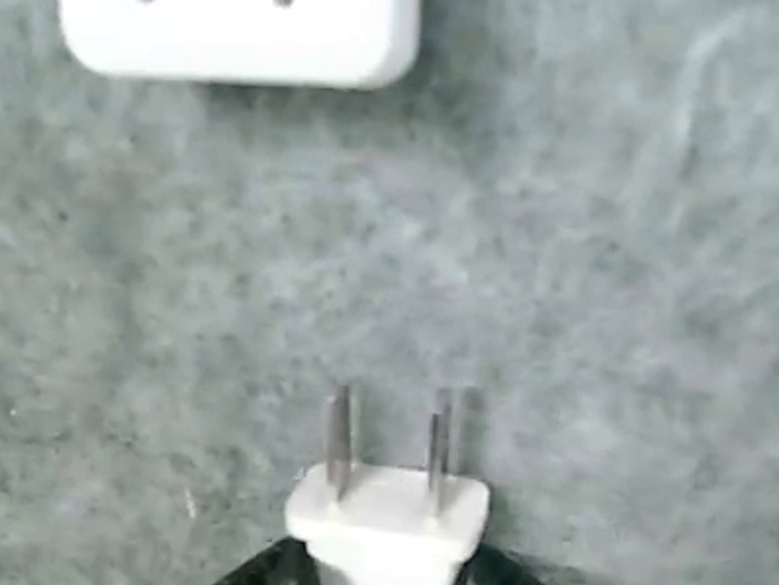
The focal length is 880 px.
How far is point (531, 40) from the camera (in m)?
0.091
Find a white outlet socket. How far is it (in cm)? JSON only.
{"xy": [237, 6], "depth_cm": 7.4}
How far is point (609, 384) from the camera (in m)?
0.107
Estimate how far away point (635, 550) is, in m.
0.117
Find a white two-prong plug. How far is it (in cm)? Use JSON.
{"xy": [388, 519], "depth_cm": 10.9}
